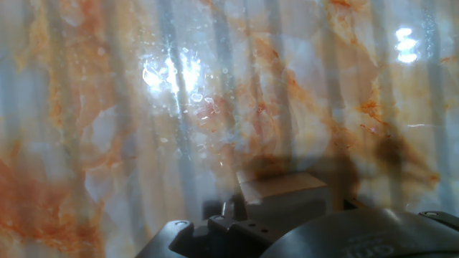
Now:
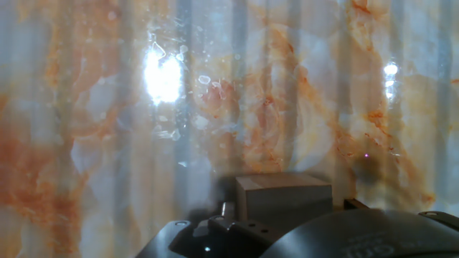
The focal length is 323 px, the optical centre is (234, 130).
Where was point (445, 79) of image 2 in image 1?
[434, 59]
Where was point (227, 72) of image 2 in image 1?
[218, 86]
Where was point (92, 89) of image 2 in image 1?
[94, 122]
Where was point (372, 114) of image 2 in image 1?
[365, 105]
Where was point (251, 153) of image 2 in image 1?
[251, 159]
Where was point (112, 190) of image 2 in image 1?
[127, 213]
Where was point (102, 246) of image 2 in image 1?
out of view
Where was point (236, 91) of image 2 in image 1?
[228, 103]
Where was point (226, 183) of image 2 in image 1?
[231, 192]
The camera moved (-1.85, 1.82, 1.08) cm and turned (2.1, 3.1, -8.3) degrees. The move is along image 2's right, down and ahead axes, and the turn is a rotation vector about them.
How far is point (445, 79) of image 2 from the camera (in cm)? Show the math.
In image 1: (434, 59)
Lens distortion: small
Corrected for the turn = (434, 59) rotated by (-2.1, -3.1, 8.3) degrees = (417, 101)
Parallax in x = 417 - 445 = -28 px
Pixels from centre = 417 - 234 = 183 px
Depth = (focal length * move right - pixels from centre * move ahead) / parallax = (323 * (-1.85) - 183 * 1.08) / (-28) = (-597.55 - 197.64) / (-28) = -795.19 / (-28) = 28.4 cm
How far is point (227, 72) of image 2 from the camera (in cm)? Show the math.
In image 1: (218, 86)
Lens distortion: small
Corrected for the turn = (218, 86) rotated by (-2.1, -3.1, 8.3) degrees = (206, 95)
Parallax in y = 95 - 72 = 23 px
Pixels from centre = 95 - 130 = -35 px
Depth = (focal length * move down - pixels from centre * move ahead) / parallax = (323 * 1.82 - (-35) * 1.08) / 23 = (587.86 - (-37.8)) / 23 = 625.66 / 23 = 27.2 cm
